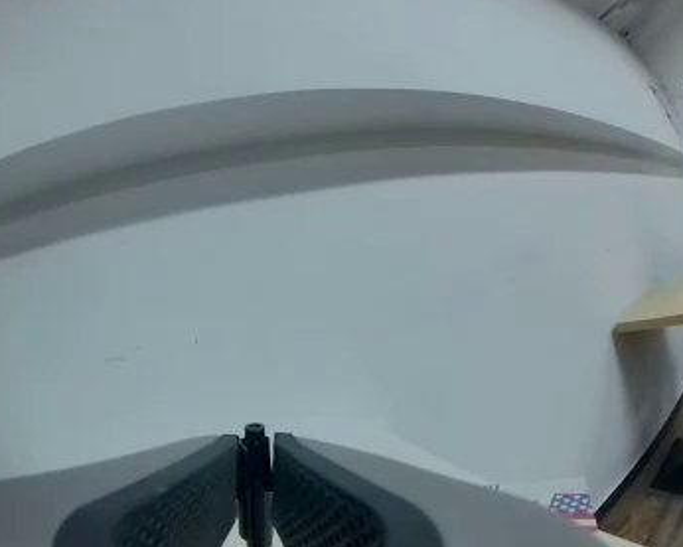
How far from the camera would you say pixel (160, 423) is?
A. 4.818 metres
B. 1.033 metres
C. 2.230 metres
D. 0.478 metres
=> D. 0.478 metres
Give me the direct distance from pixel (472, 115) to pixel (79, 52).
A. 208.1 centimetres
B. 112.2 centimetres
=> B. 112.2 centimetres
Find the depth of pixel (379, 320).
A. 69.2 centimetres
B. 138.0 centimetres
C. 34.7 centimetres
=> A. 69.2 centimetres
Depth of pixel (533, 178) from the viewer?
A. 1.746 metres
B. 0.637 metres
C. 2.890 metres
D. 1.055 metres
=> D. 1.055 metres
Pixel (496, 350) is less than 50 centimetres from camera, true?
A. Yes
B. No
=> B. No
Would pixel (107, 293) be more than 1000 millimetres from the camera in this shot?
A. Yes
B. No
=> B. No
